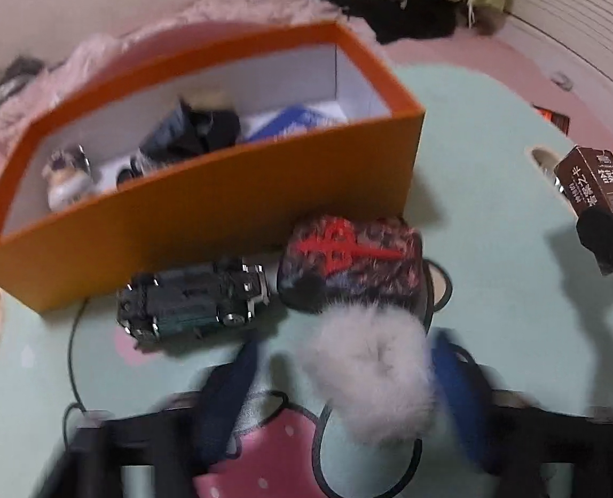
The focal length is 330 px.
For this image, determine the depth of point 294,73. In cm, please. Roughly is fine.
20
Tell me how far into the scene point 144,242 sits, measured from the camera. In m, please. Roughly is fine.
0.13
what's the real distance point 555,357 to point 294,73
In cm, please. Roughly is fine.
23
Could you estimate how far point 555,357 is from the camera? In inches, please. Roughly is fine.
5
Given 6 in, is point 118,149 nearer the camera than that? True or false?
false
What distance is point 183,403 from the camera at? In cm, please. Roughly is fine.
8
